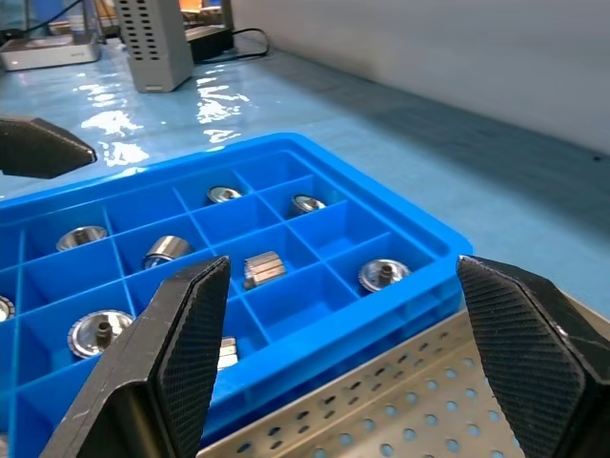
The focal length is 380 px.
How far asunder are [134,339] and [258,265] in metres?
0.167

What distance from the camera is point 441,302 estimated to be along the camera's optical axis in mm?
203

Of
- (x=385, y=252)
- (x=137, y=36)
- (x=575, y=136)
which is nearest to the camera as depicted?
(x=385, y=252)

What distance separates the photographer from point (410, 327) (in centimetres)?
19.8

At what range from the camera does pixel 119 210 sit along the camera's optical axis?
297mm

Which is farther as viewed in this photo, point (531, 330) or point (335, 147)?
point (335, 147)

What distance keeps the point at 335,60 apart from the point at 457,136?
40.4cm

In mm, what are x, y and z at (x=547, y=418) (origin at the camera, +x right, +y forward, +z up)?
(44, 66, -33)

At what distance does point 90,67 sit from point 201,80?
1.146 ft

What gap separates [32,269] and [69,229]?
0.175ft

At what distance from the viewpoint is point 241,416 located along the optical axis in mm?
157

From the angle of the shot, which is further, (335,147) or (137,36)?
(137,36)

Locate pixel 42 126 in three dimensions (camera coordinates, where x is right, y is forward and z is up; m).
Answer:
(-0.109, 0.159, 0.045)

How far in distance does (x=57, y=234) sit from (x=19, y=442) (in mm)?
167

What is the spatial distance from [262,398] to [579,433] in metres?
0.123

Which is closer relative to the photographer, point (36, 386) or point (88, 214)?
point (36, 386)

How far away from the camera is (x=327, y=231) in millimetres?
286

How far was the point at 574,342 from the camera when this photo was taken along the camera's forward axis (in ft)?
0.207

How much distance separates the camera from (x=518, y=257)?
0.936ft

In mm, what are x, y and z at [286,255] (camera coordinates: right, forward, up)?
(-9, 271, -17)

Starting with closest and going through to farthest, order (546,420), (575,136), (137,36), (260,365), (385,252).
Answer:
(546,420)
(260,365)
(385,252)
(575,136)
(137,36)

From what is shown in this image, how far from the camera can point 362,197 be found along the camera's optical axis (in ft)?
0.900

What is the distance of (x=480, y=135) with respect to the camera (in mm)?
471
